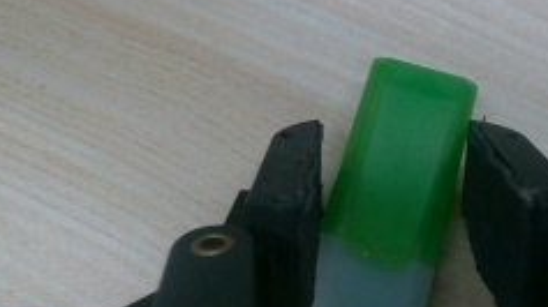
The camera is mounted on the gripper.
what depth is the translucent green cap at
Answer in centimeters. -> 8.9 centimetres
To grasp the translucent green cap, what opening width is needed, in centimeters? -> 2.1 centimetres
Estimate the actual length of the translucent green cap. Answer in centimeters. -> 3.7 centimetres
